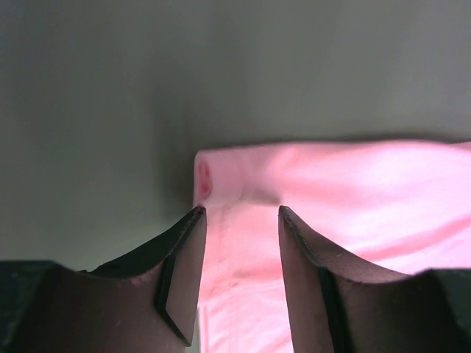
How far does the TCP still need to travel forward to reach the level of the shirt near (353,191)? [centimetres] 3.5
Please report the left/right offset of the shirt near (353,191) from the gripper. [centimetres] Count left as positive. -7.5
